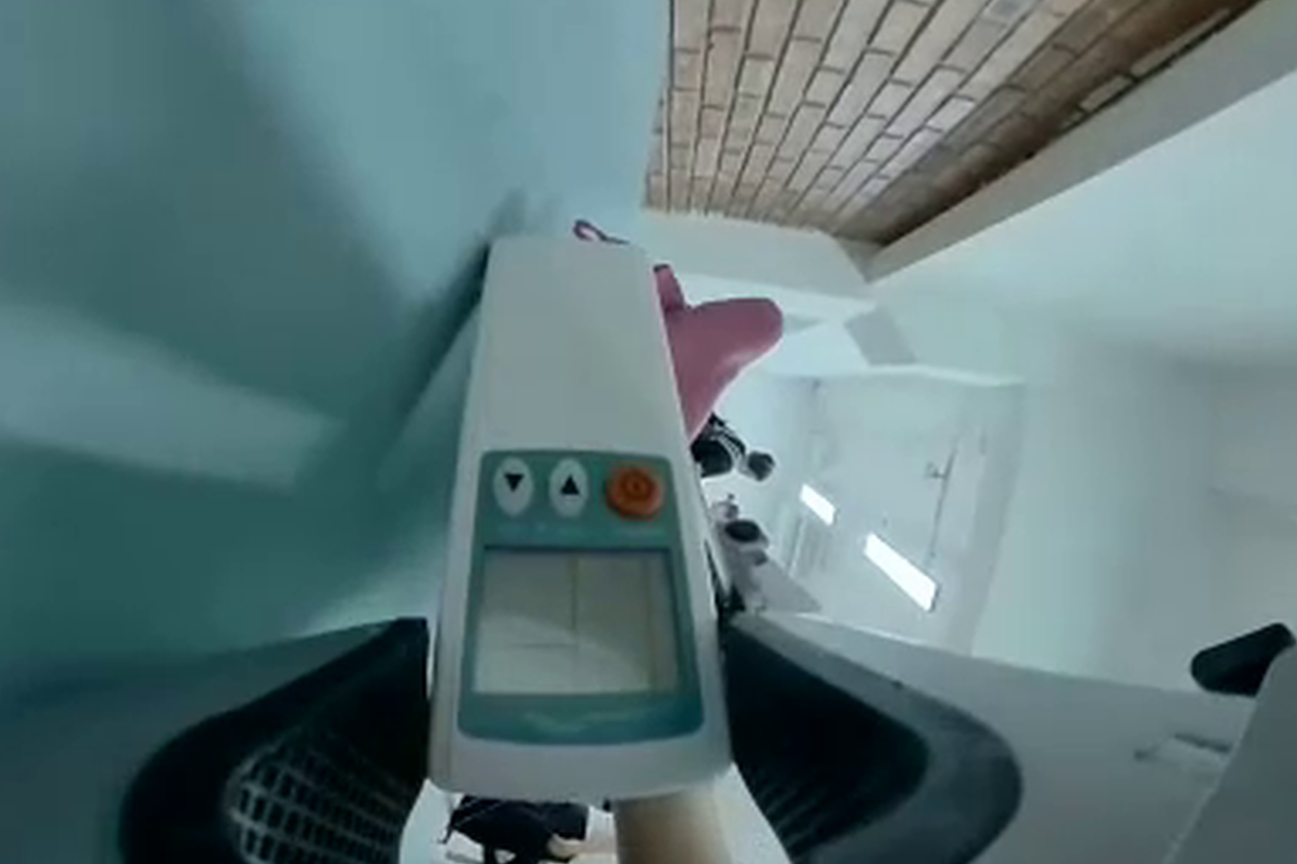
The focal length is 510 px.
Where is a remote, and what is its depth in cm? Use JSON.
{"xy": [570, 533], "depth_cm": 9.6}
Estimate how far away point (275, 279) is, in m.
0.086
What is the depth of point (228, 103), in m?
0.069
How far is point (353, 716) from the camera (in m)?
0.064
